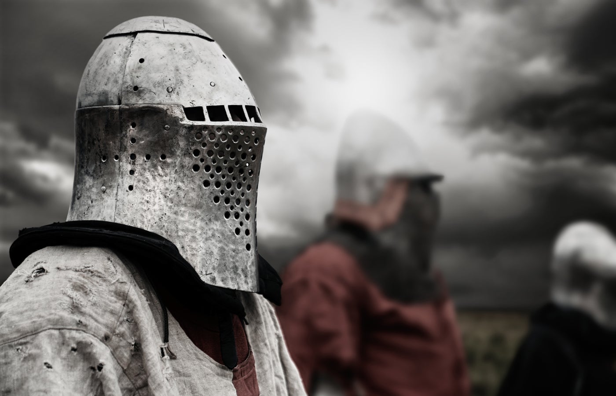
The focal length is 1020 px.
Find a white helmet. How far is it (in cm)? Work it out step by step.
Pixel: (171, 146)
Endpoints: (123, 24), (232, 288)
Size in the image = sqrt((232 - 123)^2 + (288 - 24)^2) = 286 px
Real size ≈ 37.0 cm
Depth = focal length * real size / size in the image = 1020 * 37.0 / 286 = 132.0 cm
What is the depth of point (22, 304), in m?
1.160
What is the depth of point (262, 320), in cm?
148.5
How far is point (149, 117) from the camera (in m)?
1.304
